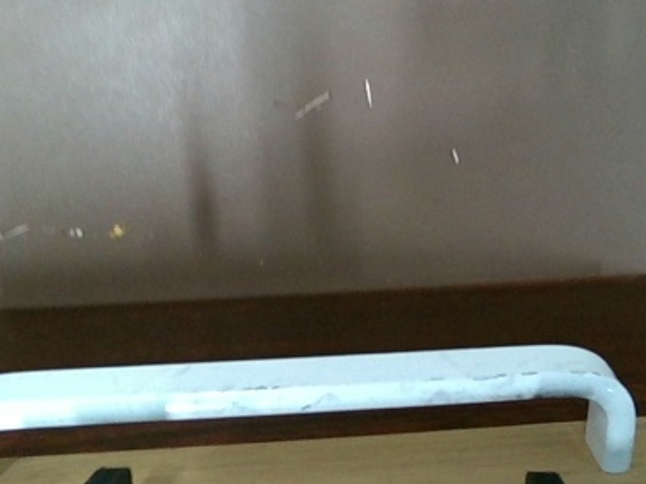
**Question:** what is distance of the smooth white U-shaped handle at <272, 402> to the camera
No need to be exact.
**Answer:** 15 centimeters

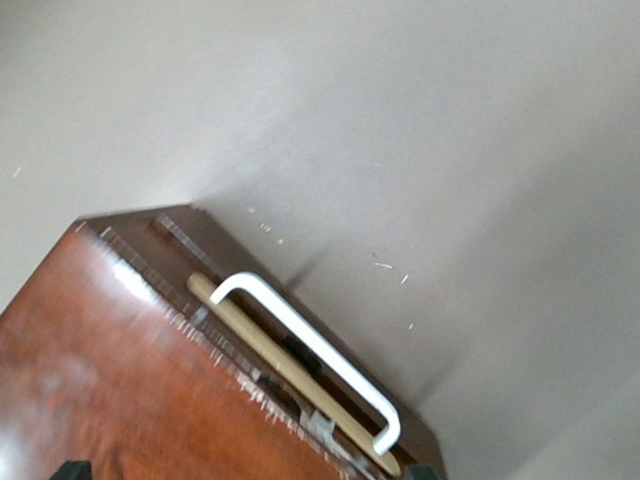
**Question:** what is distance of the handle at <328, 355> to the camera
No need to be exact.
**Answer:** 36 centimeters

